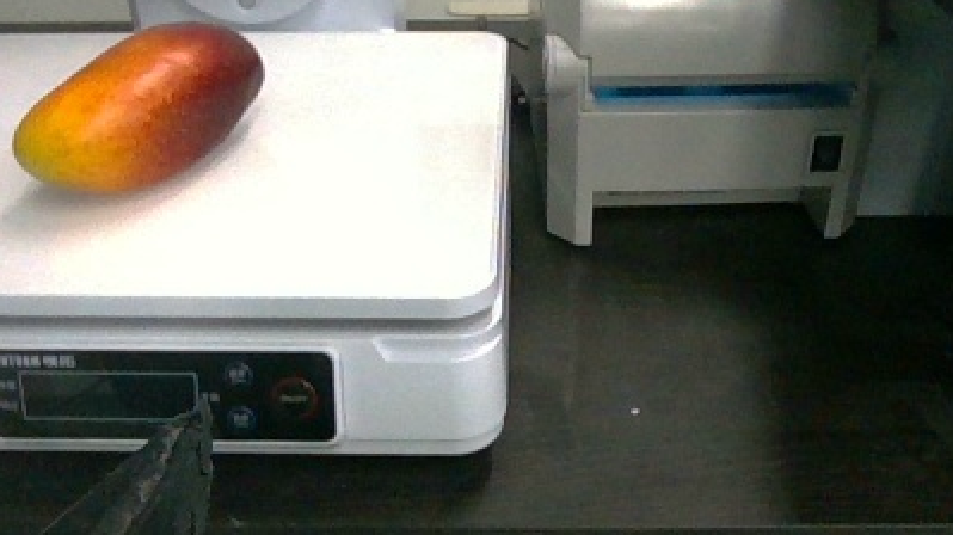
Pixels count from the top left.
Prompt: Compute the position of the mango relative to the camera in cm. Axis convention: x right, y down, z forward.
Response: (-14.1, -4.9, 39.5)

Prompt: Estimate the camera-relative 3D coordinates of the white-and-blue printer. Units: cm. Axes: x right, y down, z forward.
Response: (10.1, -10.5, 47.8)

